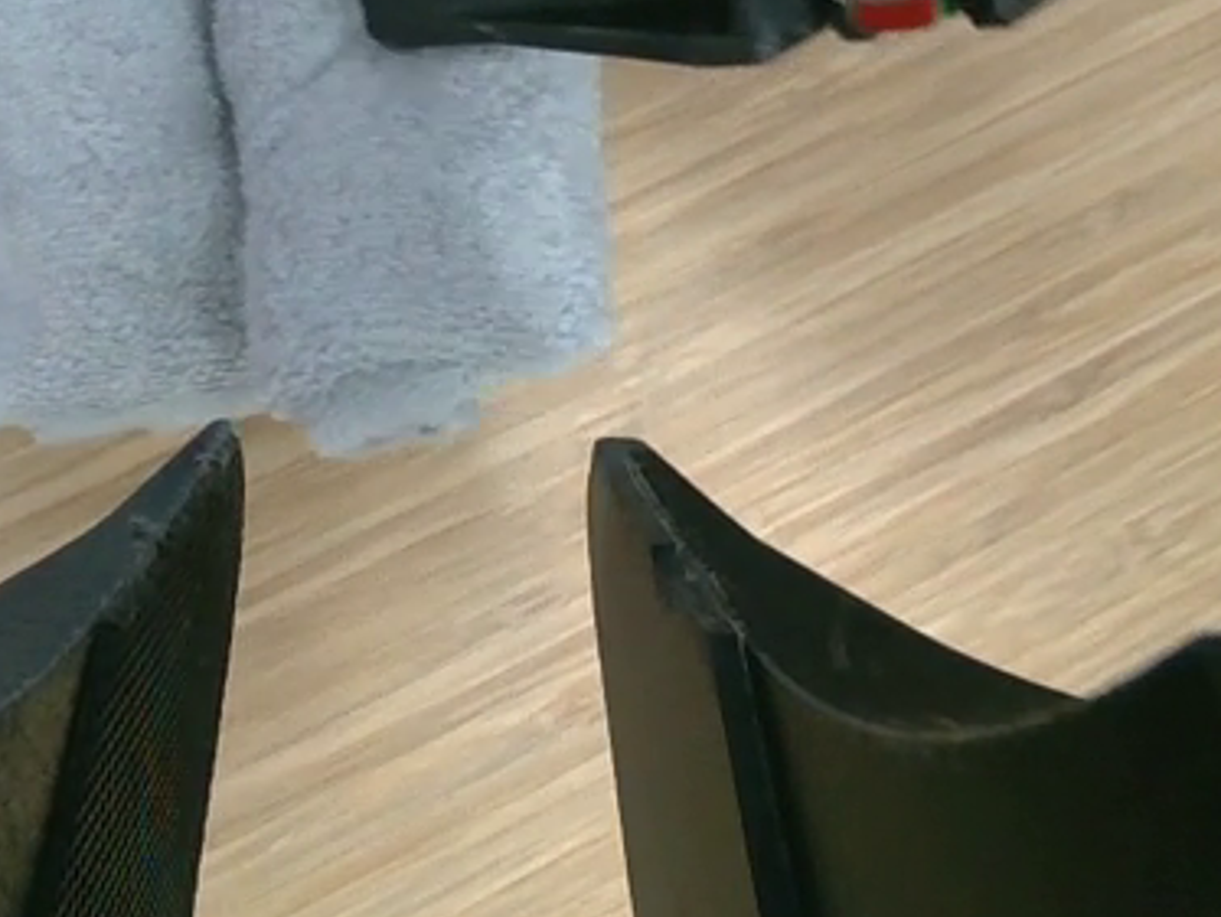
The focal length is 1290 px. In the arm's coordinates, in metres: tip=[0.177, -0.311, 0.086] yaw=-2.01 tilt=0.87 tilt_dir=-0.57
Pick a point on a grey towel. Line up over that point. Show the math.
Grey towel: at (341, 233)
Where the gripper would land: (393, 438)
Offset right in the picture: about -0.007 m
Offset up in the picture: about 0.030 m
Picture right, in the arm's axes = (cos(yaw), sin(yaw)) = (cos(-2.01), sin(-2.01)) = (-0.425, -0.905)
Picture up, in the arm's axes = (-sin(yaw), cos(yaw)) = (0.905, -0.425)
Move = offset right * picture right + offset up * picture up = -0.007 * (-0.425, -0.905) + 0.030 * (0.905, -0.425) = (0.030, -0.006) m
Goal = tip + move = (0.177, -0.311) + (0.030, -0.006) = (0.207, -0.317) m
Length of the move = sqrt(0.030^2 + (-0.006)^2) = 0.031 m
Already lined up (within 0.02 m)? 0.031 >= 0.02, so no
